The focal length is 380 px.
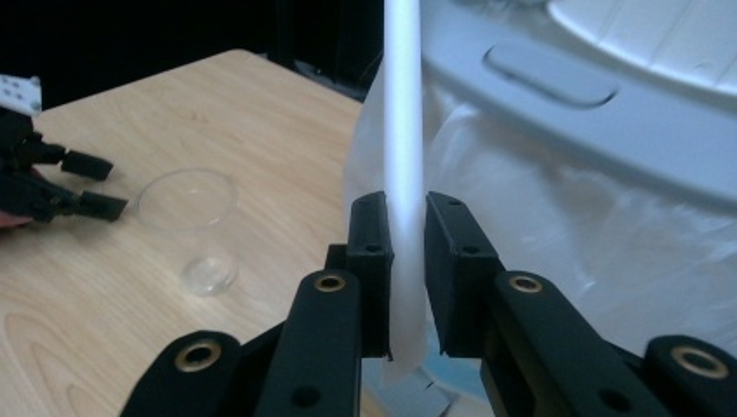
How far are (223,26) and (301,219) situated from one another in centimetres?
132.8

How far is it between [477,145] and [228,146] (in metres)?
0.415

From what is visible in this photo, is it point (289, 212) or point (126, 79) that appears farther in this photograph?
point (126, 79)

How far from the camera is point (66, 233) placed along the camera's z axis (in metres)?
0.355

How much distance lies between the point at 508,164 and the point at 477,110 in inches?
0.81

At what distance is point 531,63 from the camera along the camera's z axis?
0.120 meters

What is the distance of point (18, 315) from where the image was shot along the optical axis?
295mm

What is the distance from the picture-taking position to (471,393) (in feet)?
0.804

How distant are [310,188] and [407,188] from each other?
342 millimetres

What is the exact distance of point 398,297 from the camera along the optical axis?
99 millimetres

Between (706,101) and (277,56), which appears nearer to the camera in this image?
(706,101)

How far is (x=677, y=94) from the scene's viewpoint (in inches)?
8.30

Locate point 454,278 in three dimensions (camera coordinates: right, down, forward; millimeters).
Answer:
(17, 14, 76)

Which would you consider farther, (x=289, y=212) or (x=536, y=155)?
(x=289, y=212)

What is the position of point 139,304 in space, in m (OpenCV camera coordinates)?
(-0.189, 0.081, 0.312)

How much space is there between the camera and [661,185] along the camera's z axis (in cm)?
9.7

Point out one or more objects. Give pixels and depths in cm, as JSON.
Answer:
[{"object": "bin", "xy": [590, 112], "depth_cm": 10.6}, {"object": "cup", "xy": [192, 226], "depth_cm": 32.1}, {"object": "stick", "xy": [402, 131], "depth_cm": 10.5}]

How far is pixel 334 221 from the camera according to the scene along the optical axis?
0.404 metres
